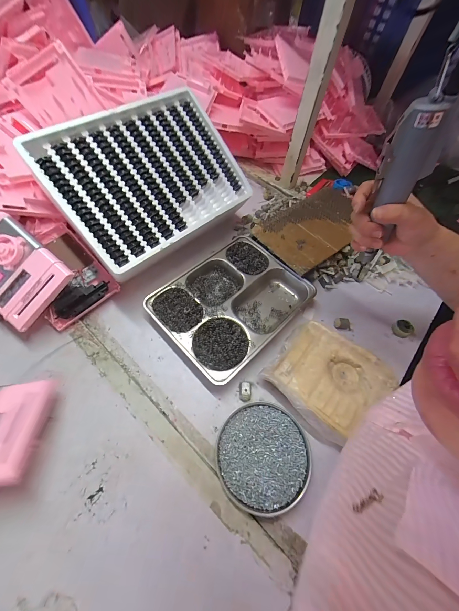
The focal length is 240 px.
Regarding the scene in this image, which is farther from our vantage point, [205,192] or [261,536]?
[205,192]

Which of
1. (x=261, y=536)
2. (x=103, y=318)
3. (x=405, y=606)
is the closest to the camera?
(x=405, y=606)

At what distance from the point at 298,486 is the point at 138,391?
0.276 meters

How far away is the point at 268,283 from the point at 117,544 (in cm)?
47.1

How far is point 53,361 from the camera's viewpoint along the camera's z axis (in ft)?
1.331

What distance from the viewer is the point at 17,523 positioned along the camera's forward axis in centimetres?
30.3

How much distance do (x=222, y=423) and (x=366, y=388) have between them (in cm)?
24.4

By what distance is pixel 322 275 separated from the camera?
52.6 cm

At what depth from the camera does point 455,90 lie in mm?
203

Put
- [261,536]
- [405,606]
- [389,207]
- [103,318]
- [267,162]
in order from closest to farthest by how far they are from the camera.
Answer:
[405,606] → [389,207] → [261,536] → [103,318] → [267,162]

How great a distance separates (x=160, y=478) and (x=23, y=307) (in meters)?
0.347

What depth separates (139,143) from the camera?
0.448m

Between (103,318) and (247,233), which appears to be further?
(247,233)

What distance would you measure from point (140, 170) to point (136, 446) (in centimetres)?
47.3

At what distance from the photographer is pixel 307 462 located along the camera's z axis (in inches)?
13.50

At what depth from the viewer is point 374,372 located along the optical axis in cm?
40.4

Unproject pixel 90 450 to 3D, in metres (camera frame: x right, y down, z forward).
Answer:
(-0.205, 0.214, 0.348)

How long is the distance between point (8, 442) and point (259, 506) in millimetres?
333

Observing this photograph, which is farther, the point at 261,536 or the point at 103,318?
the point at 103,318

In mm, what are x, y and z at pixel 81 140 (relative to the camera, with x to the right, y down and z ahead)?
(-256, -286, 408)

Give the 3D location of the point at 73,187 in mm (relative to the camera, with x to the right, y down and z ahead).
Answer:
(-263, -198, 397)

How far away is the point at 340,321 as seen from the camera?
1.554 ft

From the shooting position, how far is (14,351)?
1.328 feet
